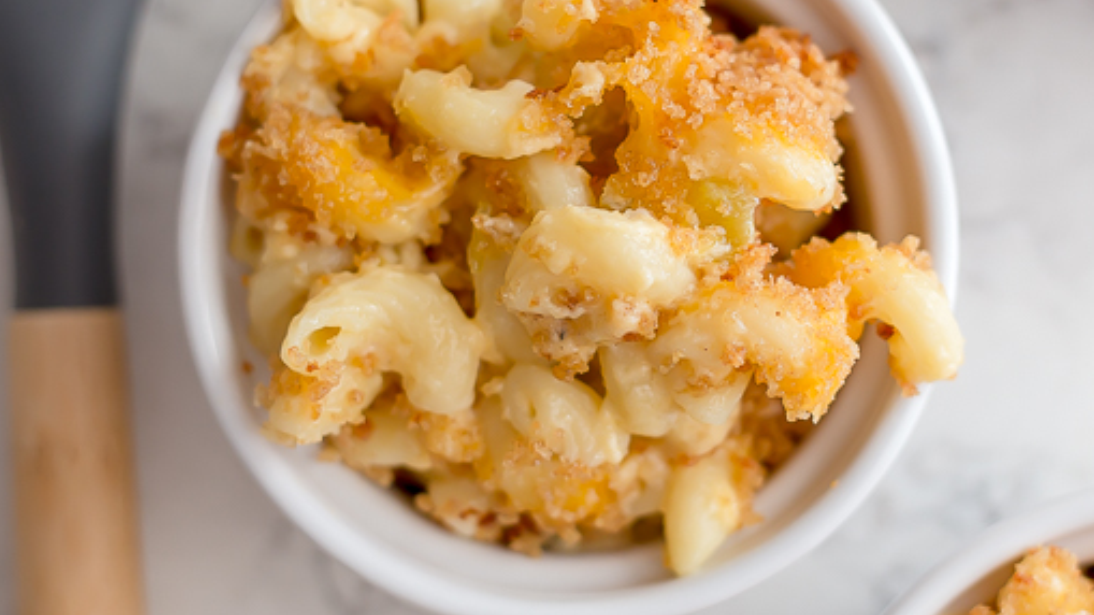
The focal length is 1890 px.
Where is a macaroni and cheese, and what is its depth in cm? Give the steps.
Location: (557, 244)
Opposite edges: (241, 115), (938, 379)
Apparent size = sqrt((938 - 241)**2 + (379 - 115)**2) = 745 px
Physical size ~ 8.7 cm
Distance from the camera = focal length * physical size / apparent size = 1890 * 8.7 / 745 = 22.1 cm
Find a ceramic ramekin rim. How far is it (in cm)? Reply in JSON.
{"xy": [663, 592], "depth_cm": 23.4}
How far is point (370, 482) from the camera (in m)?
0.241
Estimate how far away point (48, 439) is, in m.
0.259
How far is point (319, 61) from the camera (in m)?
0.229
